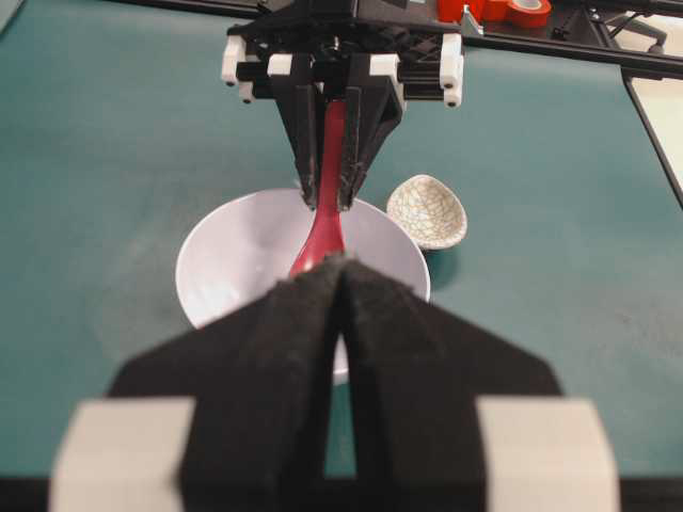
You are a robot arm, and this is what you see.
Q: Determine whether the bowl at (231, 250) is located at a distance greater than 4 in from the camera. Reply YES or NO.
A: YES
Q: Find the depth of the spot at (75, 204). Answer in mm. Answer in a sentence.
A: From the viewpoint of this photo, the spot at (75, 204) is 259 mm away.
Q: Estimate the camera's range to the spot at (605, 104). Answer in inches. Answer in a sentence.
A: Along the camera's viewing axis, the spot at (605, 104) is 13.3 in out.
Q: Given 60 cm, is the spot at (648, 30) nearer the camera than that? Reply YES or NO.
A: YES
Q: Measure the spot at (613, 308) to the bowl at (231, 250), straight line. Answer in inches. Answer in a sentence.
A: The bowl at (231, 250) lies at a distance from the spot at (613, 308) of about 5.4 in.
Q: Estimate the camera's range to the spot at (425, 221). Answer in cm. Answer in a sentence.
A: From the viewpoint of this photo, the spot at (425, 221) is 26.0 cm away.
